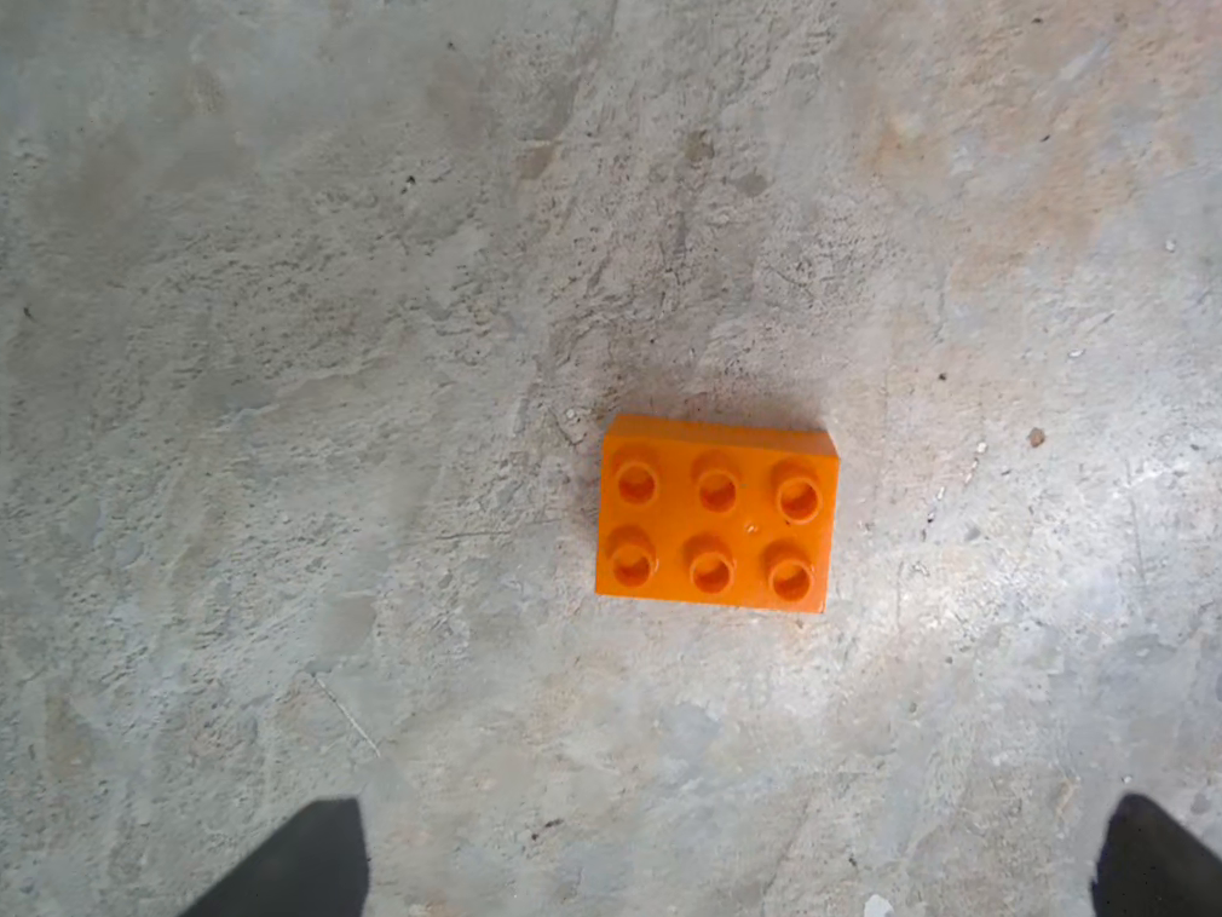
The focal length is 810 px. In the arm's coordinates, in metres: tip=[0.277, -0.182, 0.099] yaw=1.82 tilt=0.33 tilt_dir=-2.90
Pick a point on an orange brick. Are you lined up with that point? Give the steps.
Orange brick: at (719, 502)
Going straight down, the gripper lands at: (731, 580)
Gap right in the picture ≈ -0.003 m
Gap up in the picture ≈ 0.014 m
Picture right, in the arm's axes = (cos(yaw), sin(yaw)) = (cos(1.82), sin(1.82)) = (-0.247, 0.969)
Picture up, in the arm's axes = (-sin(yaw), cos(yaw)) = (-0.969, -0.247)
Move = gap right * picture right + gap up * picture up = -0.003 * (-0.247, 0.969) + 0.014 * (-0.969, -0.247) = (-0.013, -0.006) m
Target = tip + move = (0.277, -0.182) + (-0.013, -0.006) = (0.264, -0.188) m
Distance to move = sqrt((-0.013)^2 + (-0.006)^2) = 0.014 m
Lined up (within 0.02 m)? 0.014 < 0.02, so yes
